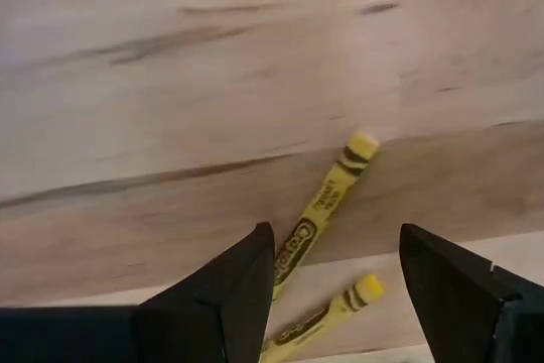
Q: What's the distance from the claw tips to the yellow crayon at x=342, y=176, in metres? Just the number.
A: 0.021
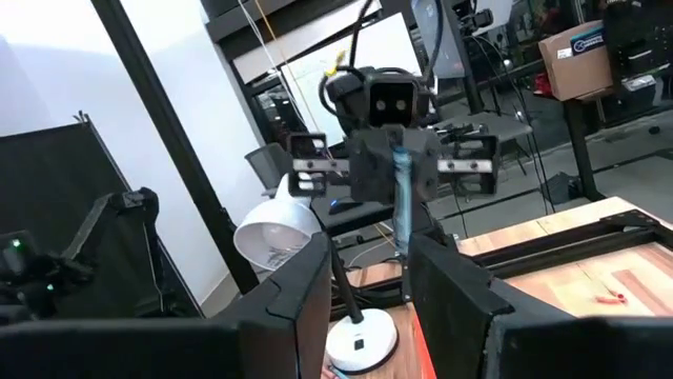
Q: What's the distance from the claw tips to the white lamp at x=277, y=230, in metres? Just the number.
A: 0.398
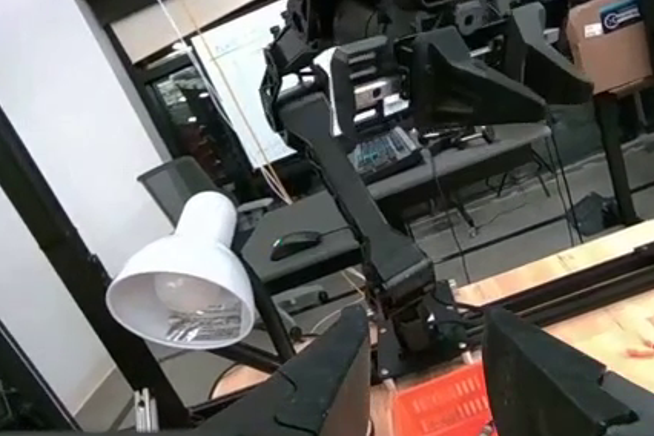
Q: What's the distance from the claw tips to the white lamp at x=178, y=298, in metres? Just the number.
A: 0.424
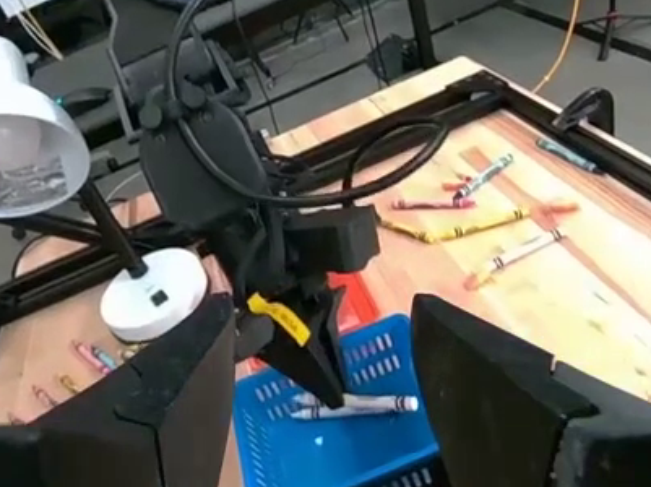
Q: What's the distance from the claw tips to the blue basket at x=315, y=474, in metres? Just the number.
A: 0.334
